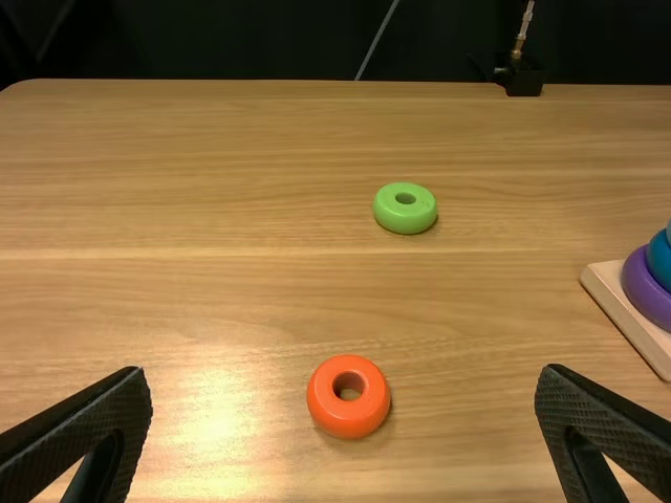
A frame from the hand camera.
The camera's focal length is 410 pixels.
[request] Note to self: check how much farther point (67,282) is from the camera than point (46,358).
1. 84 mm
2. 45 mm
[reply] 2.
[request] Point (599,115) or point (606,225): which one is nearer the camera?
1. point (599,115)
2. point (606,225)
[reply] 2.
[request] What's the range from the camera to point (489,248)?
1. 321 mm
2. 141 mm
3. 212 mm
4. 93 mm
[reply] 1.
[request] Determine whether point (30,125) is located at a distance greater than 600 mm from the camera.
1. Yes
2. No
[reply] 2.
[request] Tell me how far into the scene point (36,334) sits, measured from the camera.
1. 252 mm
2. 135 mm
[reply] 1.
[request] what is distance between point (606,225) and point (599,115)
1. 48 mm
2. 243 mm
3. 141 mm
4. 82 mm
[reply] 2.
